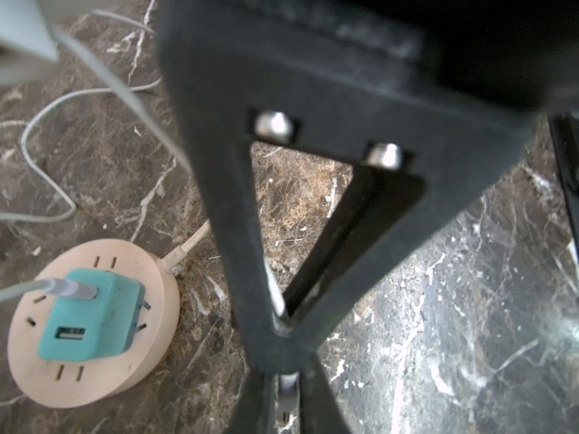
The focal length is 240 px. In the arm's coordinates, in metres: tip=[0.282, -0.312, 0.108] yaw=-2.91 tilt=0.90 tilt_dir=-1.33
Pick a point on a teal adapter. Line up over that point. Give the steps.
Teal adapter: at (89, 330)
Spot straight below the gripper: (286, 353)
Error right in the image ≈ -0.095 m
Error up in the image ≈ 0.007 m
Image right, in the arm's axes = (cos(yaw), sin(yaw)) = (cos(-2.91), sin(-2.91)) = (-0.973, -0.230)
Image up, in the arm's axes = (-sin(yaw), cos(yaw)) = (0.230, -0.973)
Move = error right · image right + error up · image up = -0.095 · (-0.973, -0.230) + 0.007 · (0.230, -0.973) = (0.094, 0.015) m
Goal = tip + move = (0.282, -0.312) + (0.094, 0.015) = (0.376, -0.297) m
Length of the move = √(0.094² + 0.015²) = 0.095 m
Lined up before moving (within 0.02 m)? 0.095 ≥ 0.02, so no
